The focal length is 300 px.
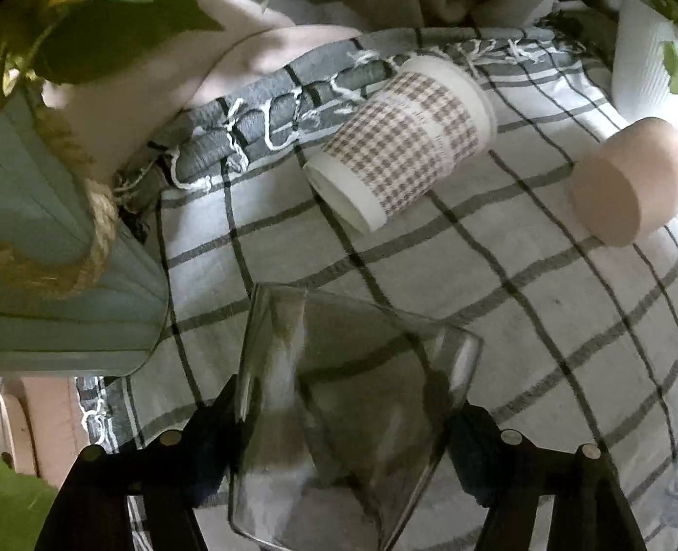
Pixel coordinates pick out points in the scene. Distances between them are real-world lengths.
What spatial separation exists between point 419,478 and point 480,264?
11.1cm

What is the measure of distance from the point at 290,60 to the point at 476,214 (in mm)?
197

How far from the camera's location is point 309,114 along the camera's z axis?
205mm

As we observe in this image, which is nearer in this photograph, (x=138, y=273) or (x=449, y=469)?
(x=449, y=469)

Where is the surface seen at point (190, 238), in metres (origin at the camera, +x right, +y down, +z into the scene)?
(-0.106, -0.028, 0.196)

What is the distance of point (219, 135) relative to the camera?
19.7 centimetres

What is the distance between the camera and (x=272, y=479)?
7.6cm

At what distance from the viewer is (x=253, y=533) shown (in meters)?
0.071

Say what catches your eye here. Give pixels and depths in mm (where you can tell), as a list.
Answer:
- checked cloth (563, 320): 124 mm
- checked paper cup (404, 142): 126 mm
- pink cup (637, 186)
- clear square glass cup (343, 423)

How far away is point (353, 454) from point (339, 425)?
0.034ft

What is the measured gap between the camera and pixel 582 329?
0.120 metres

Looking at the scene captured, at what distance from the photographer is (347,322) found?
8.7 cm

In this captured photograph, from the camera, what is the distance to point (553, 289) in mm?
132

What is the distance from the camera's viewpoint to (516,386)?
118 mm

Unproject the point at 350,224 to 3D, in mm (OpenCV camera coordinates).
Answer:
(6, -30, 172)

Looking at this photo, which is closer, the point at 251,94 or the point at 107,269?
the point at 107,269

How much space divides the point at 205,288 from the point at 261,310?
4.04 inches

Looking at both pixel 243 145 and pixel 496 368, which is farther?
pixel 243 145
